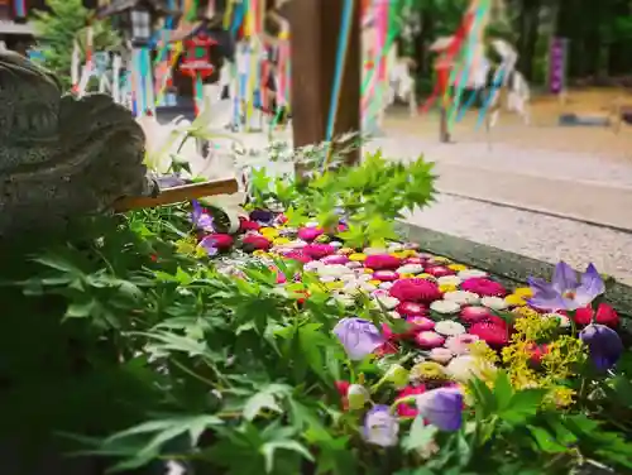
depth check: the red flower located at (416, 291) beyond the violet flower blossom located at (566, 288)? Yes or no?
Answer: yes
I want to know how far the white flower located at (468, 368) is from the camera. Answer in millimetres.
Answer: It's 921 millimeters away.
The spot at pixel (22, 156) — depth (millimetres)?
Answer: Estimated at 927 millimeters.
The spot at pixel (29, 154) is how far from the camera (millimetres)?
Answer: Somewhere near 929 millimeters.
Could you estimate how far the spot at pixel (41, 132) is from the camera (millimetres)?
Answer: Its depth is about 927 millimeters.
Distance between the white flower located at (468, 368) and the violet flower blossom located at (566, 288) please
Answer in millimetres.
Answer: 110 millimeters or so.
How far is the spot at pixel (571, 382) from where the picture was taken (millimetres)?
Answer: The depth is 892 millimeters.
